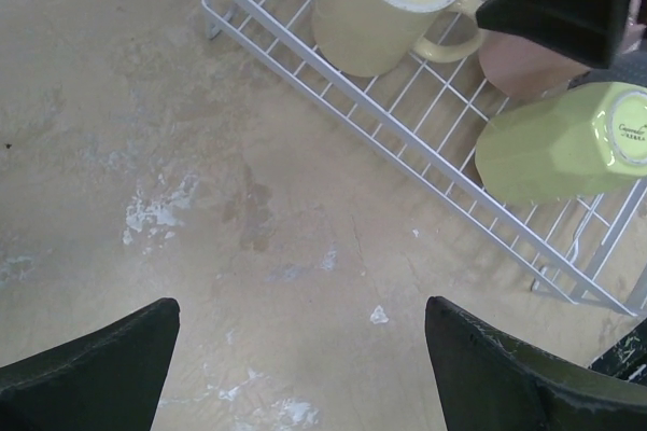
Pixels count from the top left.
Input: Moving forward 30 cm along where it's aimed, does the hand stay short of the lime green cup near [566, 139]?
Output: No
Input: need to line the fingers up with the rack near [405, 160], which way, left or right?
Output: right
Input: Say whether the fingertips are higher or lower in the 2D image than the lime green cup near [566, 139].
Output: Lower
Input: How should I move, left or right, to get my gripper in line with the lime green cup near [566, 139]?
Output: right
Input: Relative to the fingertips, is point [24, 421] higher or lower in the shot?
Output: Lower
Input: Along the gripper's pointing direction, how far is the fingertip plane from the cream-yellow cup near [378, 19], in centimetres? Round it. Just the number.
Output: 19
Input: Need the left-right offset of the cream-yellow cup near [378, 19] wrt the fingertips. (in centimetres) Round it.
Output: 4 right
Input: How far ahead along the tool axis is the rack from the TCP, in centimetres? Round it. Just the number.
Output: 24
